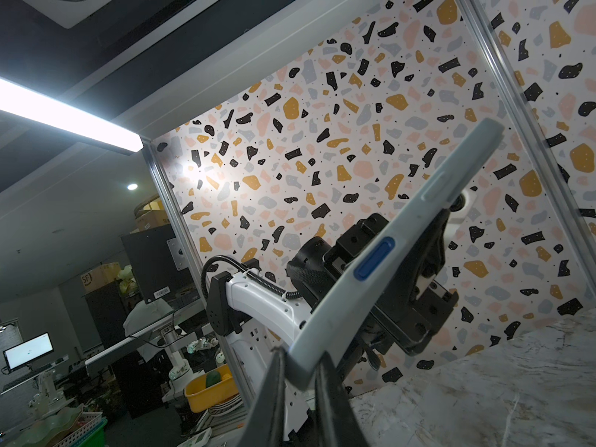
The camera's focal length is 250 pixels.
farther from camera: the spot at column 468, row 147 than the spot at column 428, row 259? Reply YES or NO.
NO
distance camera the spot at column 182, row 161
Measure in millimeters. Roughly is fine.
850
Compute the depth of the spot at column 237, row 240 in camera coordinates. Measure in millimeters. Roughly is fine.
821
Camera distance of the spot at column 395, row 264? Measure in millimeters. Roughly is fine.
101
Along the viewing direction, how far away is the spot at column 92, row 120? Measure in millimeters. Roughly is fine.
621
